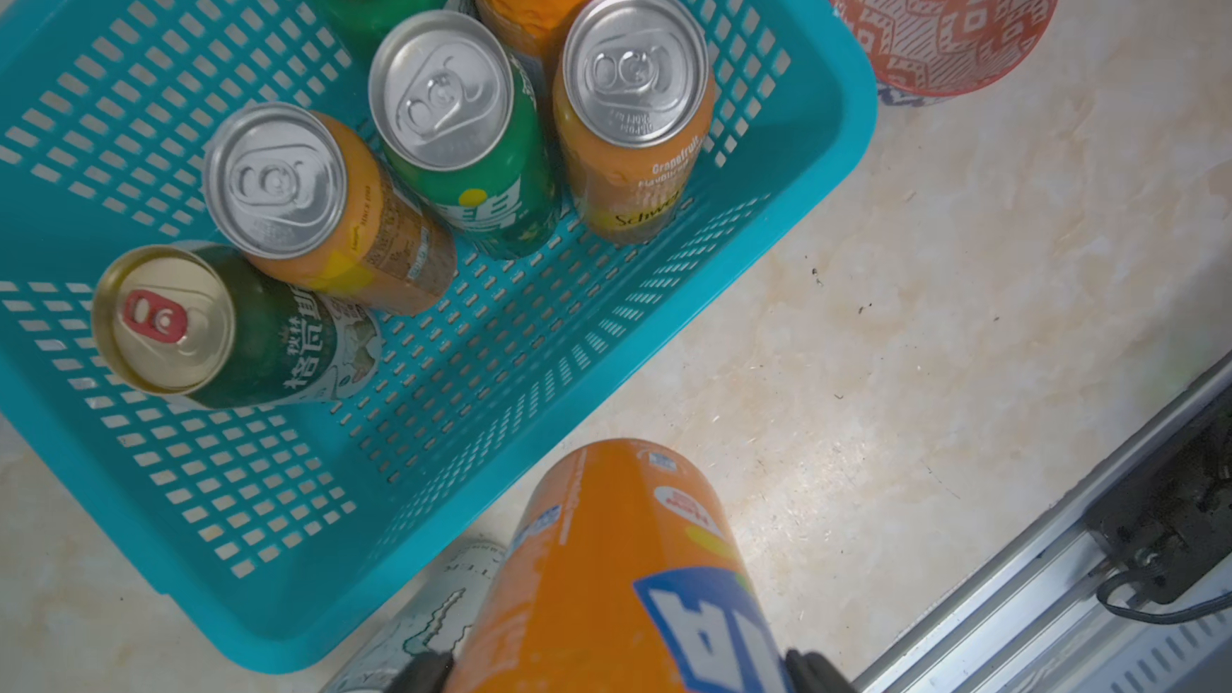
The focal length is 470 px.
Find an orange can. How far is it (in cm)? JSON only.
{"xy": [307, 204], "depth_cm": 17.4}
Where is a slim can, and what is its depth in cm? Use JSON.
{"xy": [213, 336], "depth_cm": 18.0}
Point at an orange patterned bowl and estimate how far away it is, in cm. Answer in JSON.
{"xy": [948, 12], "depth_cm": 26.5}
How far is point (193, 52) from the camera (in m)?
0.22
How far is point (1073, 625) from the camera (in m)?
0.30
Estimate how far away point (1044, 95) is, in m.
0.28
